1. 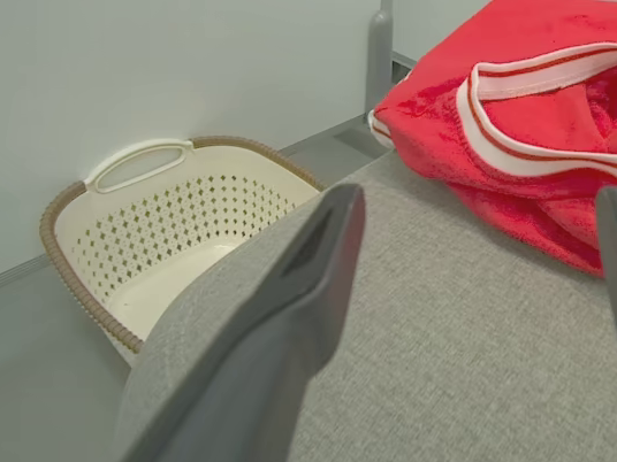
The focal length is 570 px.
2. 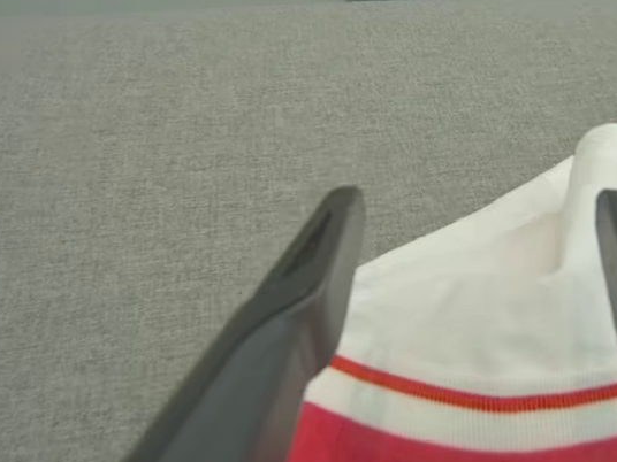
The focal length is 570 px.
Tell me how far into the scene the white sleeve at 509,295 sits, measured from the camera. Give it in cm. 12.6 cm
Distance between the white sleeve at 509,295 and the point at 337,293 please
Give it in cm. 5.5 cm
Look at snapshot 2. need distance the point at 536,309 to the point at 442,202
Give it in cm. 9.6 cm
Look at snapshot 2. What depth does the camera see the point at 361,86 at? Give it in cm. 25.8 cm
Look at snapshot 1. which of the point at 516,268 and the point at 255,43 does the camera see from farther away the point at 255,43
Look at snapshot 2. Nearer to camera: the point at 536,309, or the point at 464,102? the point at 536,309
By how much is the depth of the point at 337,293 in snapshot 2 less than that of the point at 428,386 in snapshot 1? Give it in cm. 13.8 cm
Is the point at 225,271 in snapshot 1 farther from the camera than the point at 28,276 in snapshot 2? yes
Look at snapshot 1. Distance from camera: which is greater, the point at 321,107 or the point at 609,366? the point at 321,107
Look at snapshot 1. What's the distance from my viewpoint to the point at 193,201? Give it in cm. 72.1 cm
